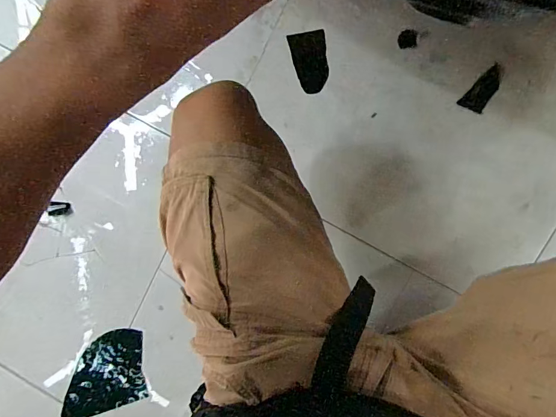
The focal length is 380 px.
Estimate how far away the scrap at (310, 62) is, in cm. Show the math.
Edge pixels: (304, 32), (316, 94)
Actual span ~ 11.4 cm
Span in pixels = sqrt((316 - 304)**2 + (94 - 32)**2) = 63 px
Distance = focal length * actual span / span in pixels = 380 * 11.4 / 63 = 68.8 cm
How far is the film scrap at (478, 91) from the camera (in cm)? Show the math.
Edge pixels: (499, 65), (461, 107)
Actual span ~ 9.7 cm
Span in pixels = sqrt((499 - 461)**2 + (107 - 65)**2) = 57 px
Distance = focal length * actual span / span in pixels = 380 * 9.7 / 57 = 64.7 cm
